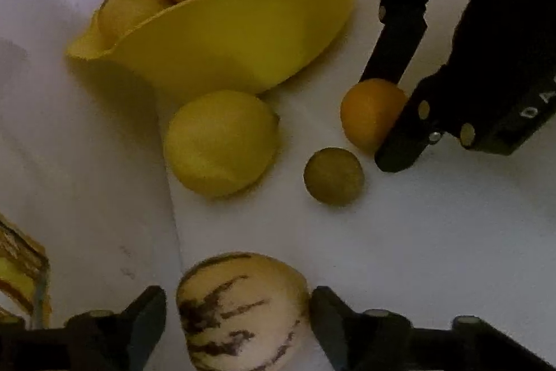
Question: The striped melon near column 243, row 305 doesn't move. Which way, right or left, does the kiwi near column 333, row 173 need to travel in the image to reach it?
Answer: Left.

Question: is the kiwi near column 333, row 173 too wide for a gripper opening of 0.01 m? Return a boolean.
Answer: True

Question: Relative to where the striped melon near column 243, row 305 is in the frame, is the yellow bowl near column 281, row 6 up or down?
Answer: Up.

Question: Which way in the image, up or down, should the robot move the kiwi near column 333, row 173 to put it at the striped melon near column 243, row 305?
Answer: Down.

